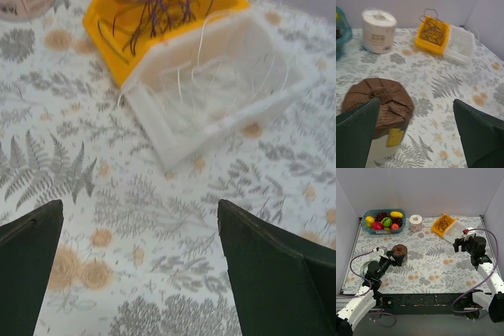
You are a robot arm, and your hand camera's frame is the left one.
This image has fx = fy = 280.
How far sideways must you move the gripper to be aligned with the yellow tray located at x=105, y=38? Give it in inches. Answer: left: 2
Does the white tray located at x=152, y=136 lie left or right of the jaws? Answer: right
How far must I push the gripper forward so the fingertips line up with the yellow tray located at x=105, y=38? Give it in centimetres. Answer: 27
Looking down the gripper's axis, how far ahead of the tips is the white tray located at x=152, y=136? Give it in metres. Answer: 0.15
